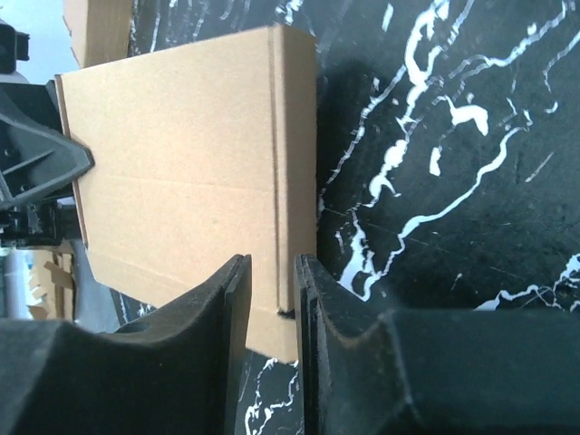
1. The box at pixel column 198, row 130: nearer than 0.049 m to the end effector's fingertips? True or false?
False.
